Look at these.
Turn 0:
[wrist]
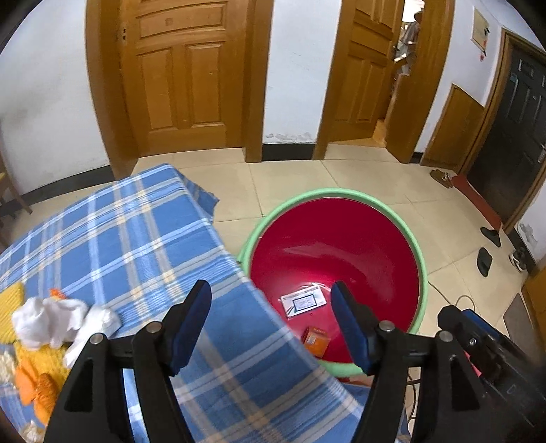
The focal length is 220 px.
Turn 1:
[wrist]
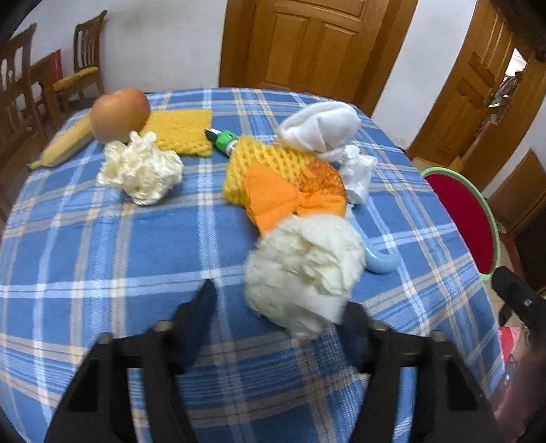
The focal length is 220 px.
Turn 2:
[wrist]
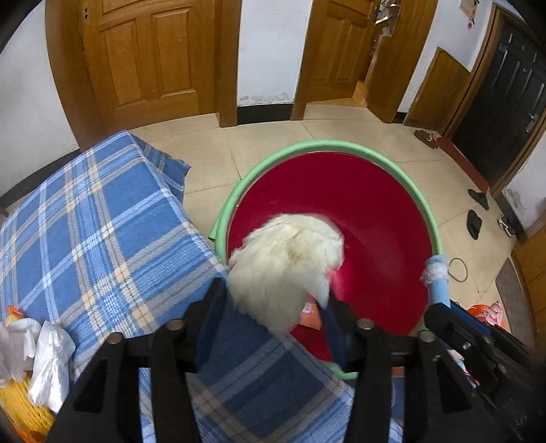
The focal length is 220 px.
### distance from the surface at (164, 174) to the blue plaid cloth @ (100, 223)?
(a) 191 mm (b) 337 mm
a

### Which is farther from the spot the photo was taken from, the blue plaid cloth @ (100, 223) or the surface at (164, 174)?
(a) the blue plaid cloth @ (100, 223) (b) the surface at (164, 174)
b

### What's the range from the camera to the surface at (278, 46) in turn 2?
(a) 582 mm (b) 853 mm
b

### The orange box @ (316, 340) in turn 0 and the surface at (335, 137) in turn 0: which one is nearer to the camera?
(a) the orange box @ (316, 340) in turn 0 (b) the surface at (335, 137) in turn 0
a

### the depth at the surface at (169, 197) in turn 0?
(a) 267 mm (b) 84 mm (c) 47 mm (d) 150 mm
a

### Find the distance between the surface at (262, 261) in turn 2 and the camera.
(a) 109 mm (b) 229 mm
a

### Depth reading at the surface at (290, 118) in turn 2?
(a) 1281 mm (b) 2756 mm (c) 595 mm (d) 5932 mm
a

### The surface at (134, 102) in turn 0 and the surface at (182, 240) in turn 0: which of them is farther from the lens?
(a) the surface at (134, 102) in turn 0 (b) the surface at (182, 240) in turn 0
a

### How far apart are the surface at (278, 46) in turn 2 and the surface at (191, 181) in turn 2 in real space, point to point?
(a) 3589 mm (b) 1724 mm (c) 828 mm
c

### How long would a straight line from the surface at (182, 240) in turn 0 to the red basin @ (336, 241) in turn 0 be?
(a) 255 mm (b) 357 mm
a

